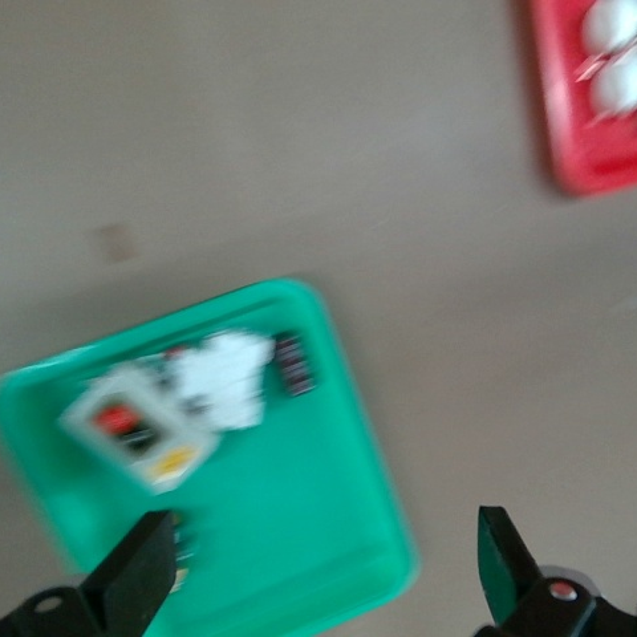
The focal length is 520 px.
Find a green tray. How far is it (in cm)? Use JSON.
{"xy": [291, 510], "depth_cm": 48.3}
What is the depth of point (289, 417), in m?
0.46
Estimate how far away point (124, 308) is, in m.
0.42
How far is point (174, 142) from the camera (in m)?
0.40
